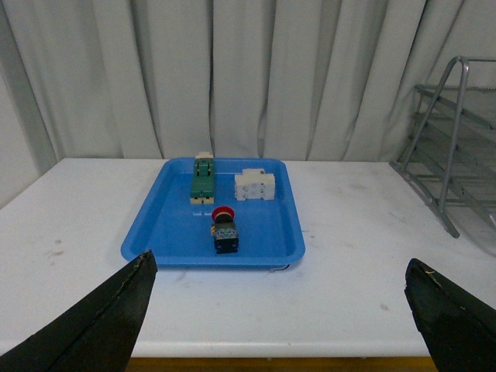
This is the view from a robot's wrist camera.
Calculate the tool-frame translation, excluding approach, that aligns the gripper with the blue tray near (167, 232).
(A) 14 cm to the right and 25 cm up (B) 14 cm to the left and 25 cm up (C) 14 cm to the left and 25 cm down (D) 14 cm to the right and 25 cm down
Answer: (C) 14 cm to the left and 25 cm down
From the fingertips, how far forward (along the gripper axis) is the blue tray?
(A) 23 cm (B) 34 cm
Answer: (B) 34 cm
